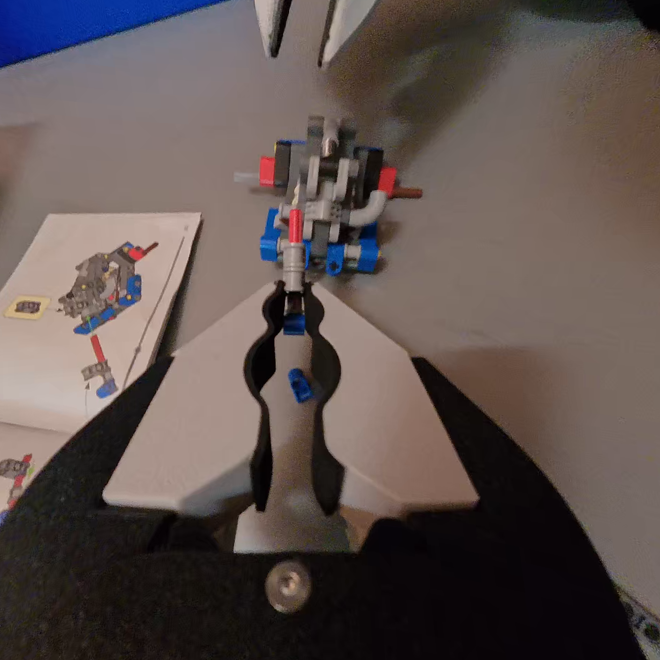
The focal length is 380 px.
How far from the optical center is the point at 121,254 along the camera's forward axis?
0.680 ft

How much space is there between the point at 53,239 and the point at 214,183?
10.5 centimetres

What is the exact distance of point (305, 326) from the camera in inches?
5.29

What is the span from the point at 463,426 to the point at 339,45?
12.3 centimetres

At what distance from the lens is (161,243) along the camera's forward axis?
0.210 m

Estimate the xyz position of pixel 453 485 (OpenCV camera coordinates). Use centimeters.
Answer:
(2.1, 2.7, 7.0)

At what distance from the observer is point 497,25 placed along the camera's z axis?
0.256m

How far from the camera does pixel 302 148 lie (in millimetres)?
194

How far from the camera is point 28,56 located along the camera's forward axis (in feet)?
0.931

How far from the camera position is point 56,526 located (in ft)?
0.184

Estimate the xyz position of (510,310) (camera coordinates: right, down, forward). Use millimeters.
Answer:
(82, -9, 187)

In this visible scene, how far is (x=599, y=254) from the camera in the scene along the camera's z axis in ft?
0.637

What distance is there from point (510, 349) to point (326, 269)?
9.1 centimetres

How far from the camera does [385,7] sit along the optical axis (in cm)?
27.2

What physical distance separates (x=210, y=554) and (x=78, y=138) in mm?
306

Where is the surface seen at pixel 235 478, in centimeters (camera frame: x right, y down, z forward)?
(-1.8, 2.7, 6.7)
